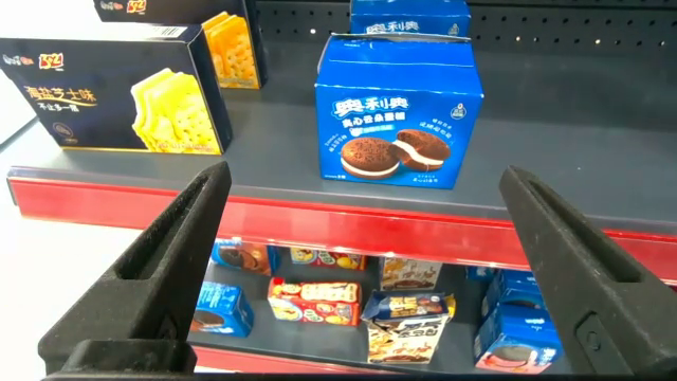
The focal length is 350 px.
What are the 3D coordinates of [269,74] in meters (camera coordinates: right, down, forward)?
(-0.075, -0.133, 0.377)

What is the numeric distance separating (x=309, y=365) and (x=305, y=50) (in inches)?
18.20

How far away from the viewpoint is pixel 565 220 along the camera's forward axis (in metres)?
0.098

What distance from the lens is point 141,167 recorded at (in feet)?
0.924

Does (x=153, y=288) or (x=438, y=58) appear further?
(x=438, y=58)

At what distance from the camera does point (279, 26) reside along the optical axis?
413 mm

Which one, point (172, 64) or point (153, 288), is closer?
point (153, 288)

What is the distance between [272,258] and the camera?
2.036 feet

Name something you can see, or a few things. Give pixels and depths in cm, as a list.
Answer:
- blue cookie box (400, 111): 22.1 cm

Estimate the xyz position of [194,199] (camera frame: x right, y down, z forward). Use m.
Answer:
(-0.044, 0.001, 0.104)

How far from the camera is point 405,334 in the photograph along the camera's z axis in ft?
1.537

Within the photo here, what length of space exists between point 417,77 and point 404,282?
0.453 m

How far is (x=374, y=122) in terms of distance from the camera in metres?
0.229

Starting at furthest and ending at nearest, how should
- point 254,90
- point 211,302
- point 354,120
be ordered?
1. point 211,302
2. point 254,90
3. point 354,120

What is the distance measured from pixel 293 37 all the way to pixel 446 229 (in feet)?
1.000

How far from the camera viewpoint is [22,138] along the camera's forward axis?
0.299 metres

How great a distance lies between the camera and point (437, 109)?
0.217m

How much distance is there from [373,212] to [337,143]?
5.7 centimetres
